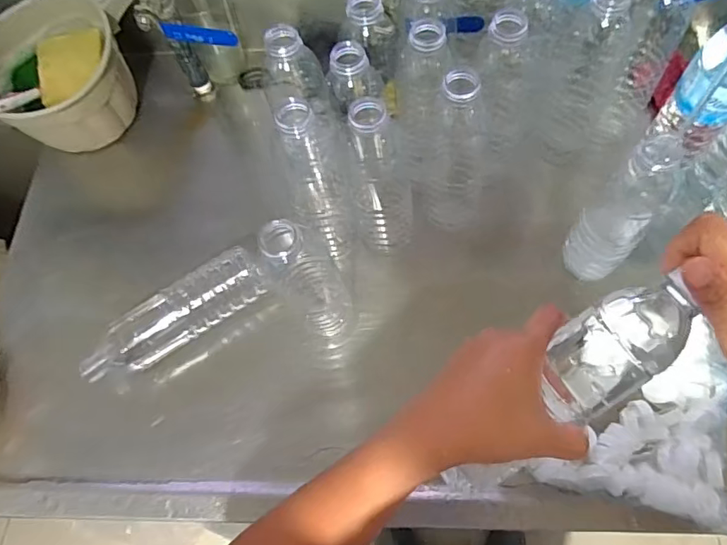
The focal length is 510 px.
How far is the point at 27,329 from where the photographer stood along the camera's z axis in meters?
0.603

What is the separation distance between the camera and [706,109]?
477 millimetres

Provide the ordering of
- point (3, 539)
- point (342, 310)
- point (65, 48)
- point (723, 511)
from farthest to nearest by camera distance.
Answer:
point (3, 539)
point (65, 48)
point (342, 310)
point (723, 511)

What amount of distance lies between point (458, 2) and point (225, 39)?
10.36 inches

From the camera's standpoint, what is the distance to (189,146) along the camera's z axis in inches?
29.44

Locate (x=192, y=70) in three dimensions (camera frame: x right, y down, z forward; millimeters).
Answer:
(-217, -256, 681)

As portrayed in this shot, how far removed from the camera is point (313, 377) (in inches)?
21.52

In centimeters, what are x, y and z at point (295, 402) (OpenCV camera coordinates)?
(-7.0, 13.7, 53.1)

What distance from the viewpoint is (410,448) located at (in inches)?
11.65

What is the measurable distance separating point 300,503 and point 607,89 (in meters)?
0.538

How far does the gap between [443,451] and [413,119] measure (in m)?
0.333

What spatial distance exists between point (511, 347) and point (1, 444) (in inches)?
22.42

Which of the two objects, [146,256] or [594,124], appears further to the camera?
[146,256]

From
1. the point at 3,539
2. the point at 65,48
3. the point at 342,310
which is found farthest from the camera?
the point at 3,539

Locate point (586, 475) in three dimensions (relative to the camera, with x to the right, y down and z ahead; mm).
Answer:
(205, 186, 446)

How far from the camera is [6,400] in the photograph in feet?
1.879

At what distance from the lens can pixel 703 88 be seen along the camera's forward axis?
470 millimetres

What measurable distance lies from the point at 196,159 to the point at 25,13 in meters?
0.256

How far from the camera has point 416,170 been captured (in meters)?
0.553

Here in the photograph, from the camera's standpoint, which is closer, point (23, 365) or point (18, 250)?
point (23, 365)

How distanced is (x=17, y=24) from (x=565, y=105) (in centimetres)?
68.0

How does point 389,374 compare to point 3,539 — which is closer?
point 389,374

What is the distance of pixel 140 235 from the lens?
67.3 cm
